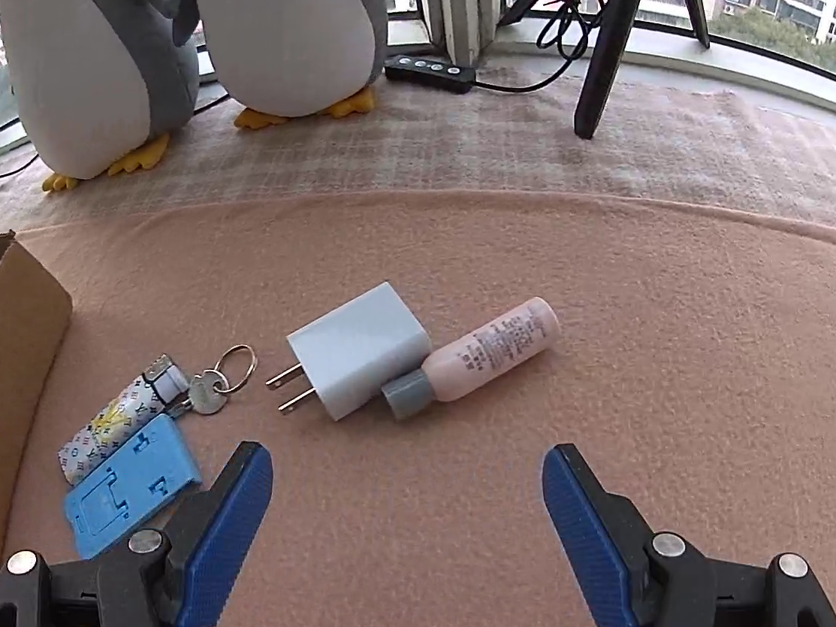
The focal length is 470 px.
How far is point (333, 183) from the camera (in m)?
0.259
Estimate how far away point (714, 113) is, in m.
0.265
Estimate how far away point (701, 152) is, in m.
0.242
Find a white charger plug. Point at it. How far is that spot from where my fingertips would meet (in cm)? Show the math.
Where the fingertips would meet: at (409, 455), depth ~ 12.9 cm
White charger plug: at (367, 339), depth ~ 17.3 cm
Ahead = object depth - fingertip depth = 17.3 - 12.9 = 4.4 cm
Right of the fingertips ~ -1.5 cm
Down from the fingertips ~ -3.2 cm
Distance = sqrt(ahead**2 + right**2 + down**2) = sqrt(4.4**2 + (-1.5)**2 + (-3.2)**2) = 5.6 cm
